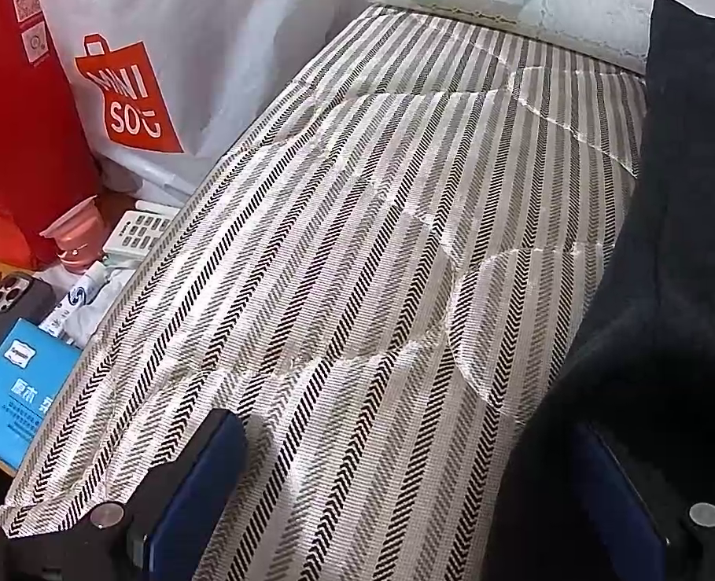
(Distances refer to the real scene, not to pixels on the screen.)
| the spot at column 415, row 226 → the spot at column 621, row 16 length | 224mm |
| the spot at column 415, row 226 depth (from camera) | 161mm |
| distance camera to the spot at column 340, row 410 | 119mm |
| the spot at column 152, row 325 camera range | 134mm |
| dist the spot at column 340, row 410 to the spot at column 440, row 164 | 107mm |
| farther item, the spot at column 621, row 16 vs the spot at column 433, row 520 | The spot at column 621, row 16 |
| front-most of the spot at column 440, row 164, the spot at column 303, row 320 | The spot at column 303, row 320 |
